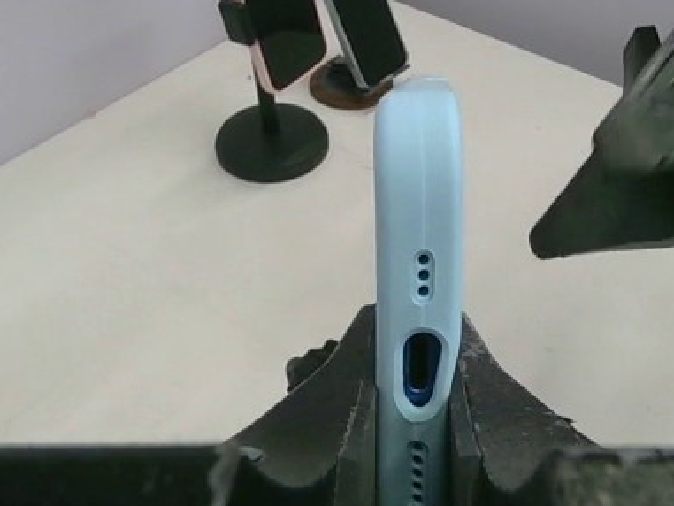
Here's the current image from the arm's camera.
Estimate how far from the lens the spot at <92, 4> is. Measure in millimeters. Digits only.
702
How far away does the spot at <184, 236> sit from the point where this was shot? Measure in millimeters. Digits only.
633
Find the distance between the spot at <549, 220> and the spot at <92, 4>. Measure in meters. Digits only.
0.583
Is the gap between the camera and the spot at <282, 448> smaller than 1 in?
no
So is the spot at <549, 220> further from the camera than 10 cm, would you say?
yes
